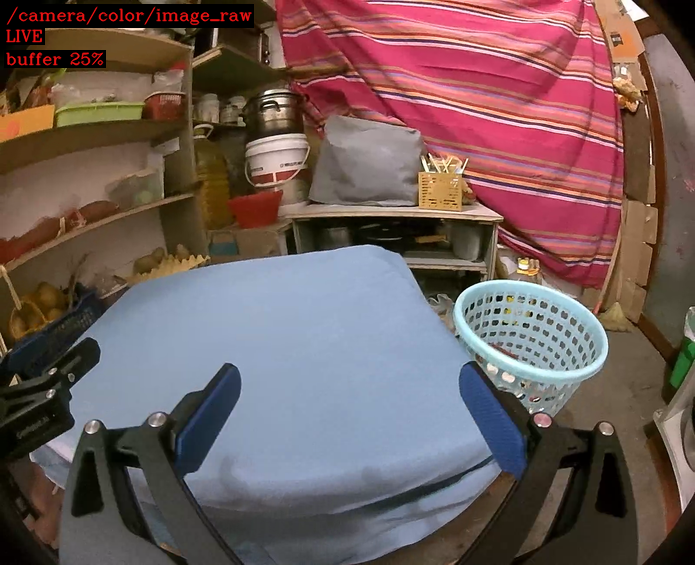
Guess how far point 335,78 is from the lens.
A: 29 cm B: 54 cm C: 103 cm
C
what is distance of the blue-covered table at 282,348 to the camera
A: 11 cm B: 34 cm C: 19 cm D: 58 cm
B
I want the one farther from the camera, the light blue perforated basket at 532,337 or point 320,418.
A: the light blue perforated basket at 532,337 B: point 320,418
A
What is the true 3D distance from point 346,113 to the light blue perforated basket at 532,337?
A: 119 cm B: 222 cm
A
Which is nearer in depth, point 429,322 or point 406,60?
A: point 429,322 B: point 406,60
A
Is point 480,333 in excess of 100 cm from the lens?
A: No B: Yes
A
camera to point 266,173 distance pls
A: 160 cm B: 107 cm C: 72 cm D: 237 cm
B
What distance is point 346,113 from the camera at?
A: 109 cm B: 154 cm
A
